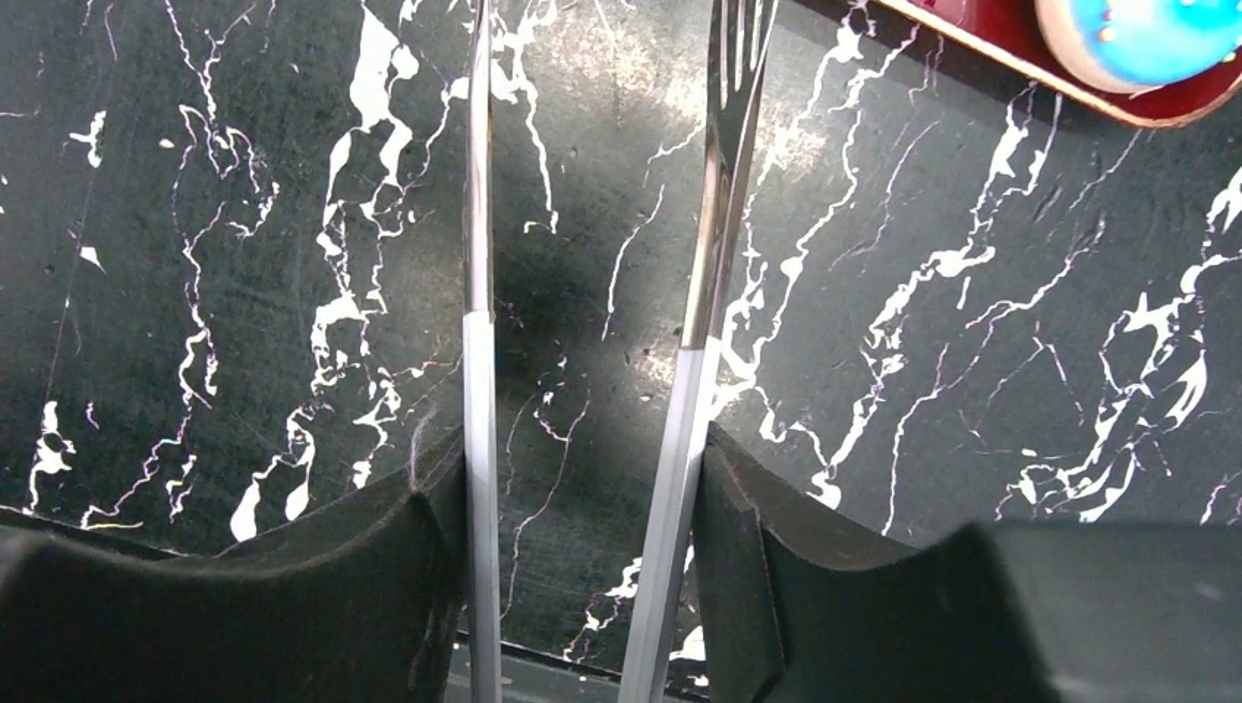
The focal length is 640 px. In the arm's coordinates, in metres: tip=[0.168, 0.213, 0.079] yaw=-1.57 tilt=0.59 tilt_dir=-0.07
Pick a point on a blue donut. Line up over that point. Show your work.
Blue donut: pixel (1131, 44)
Where the gripper would land: (585, 352)
Gap right in the image ≈ 0.148 m
Gap up in the image ≈ 0.092 m
Image right, in the arm's axes = (cos(yaw), sin(yaw)) = (cos(-1.57), sin(-1.57)) = (0.001, -1.000)
Image up, in the arm's axes = (-sin(yaw), cos(yaw)) = (1.000, 0.001)
Move = gap right × image right + gap up × image up = 0.148 × (0.001, -1.000) + 0.092 × (1.000, 0.001) = (0.092, -0.148) m
Goal = tip + move = (0.168, 0.213) + (0.092, -0.148) = (0.260, 0.065) m
Distance to move = √(0.092² + (-0.148)²) = 0.174 m
Lined up to begin with (within 0.02 m)? 0.174 ≥ 0.02, so no
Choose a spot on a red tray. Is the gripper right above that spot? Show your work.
Red tray: pixel (1175, 109)
Where the gripper would land: (585, 352)
Gap right in the image ≈ 0.177 m
Gap up in the image ≈ 0.077 m
Image right, in the arm's axes = (cos(yaw), sin(yaw)) = (cos(-1.57), sin(-1.57)) = (0.001, -1.000)
Image up, in the arm's axes = (-sin(yaw), cos(yaw)) = (1.000, 0.001)
Move = gap right × image right + gap up × image up = 0.177 × (0.001, -1.000) + 0.077 × (1.000, 0.001) = (0.077, -0.177) m
Goal = tip + move = (0.168, 0.213) + (0.077, -0.177) = (0.245, 0.036) m
Distance to move = √(0.077² + (-0.177)²) = 0.193 m
Lined up (within 0.02 m)? 0.193 ≥ 0.02, so no
